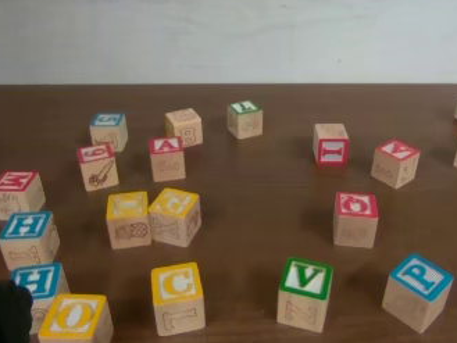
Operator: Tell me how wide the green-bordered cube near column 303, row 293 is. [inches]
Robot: About 1.2 inches.
